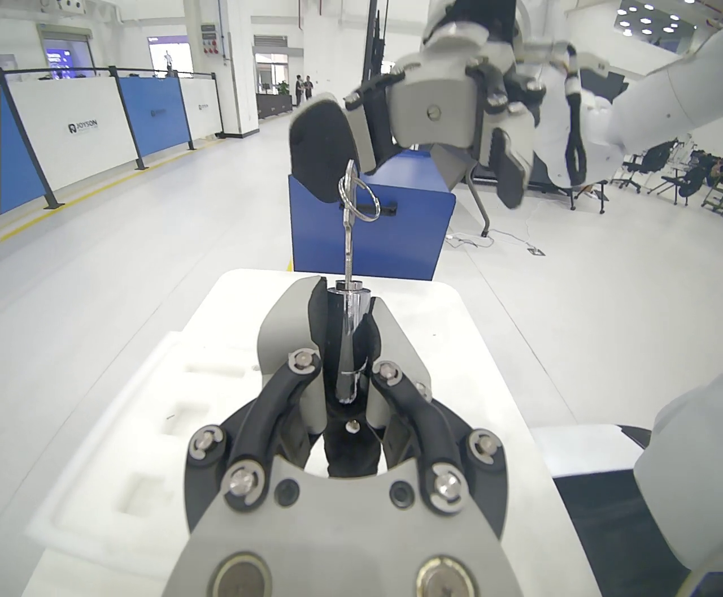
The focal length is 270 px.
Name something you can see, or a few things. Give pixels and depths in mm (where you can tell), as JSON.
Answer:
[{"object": "blue cabinet", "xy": [373, 238], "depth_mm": 702}, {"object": "chrome lock cylinder", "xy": [351, 340], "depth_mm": 107}, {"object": "key", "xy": [348, 238]}]

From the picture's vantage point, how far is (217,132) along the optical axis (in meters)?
5.086

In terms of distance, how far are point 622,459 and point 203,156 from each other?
18.198ft

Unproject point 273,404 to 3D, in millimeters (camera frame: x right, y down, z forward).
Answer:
(-21, 29, 77)

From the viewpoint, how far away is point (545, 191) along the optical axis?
4190 millimetres

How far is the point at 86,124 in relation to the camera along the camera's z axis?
9.074 ft

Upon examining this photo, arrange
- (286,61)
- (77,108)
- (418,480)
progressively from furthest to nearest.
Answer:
(286,61), (77,108), (418,480)

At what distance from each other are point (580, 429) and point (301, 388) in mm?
936

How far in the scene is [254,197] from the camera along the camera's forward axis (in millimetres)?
2922

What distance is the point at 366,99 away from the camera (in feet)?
0.518

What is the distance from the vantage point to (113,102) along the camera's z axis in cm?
299.1

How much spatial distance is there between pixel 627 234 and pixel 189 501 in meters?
4.397

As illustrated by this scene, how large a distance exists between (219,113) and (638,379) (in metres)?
6.772

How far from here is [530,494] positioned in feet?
1.073

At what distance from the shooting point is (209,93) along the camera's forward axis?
15.025ft

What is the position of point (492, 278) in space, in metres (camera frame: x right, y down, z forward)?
(1.073, -0.184, 1.961)

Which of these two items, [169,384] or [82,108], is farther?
[82,108]

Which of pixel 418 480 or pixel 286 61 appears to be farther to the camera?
pixel 286 61
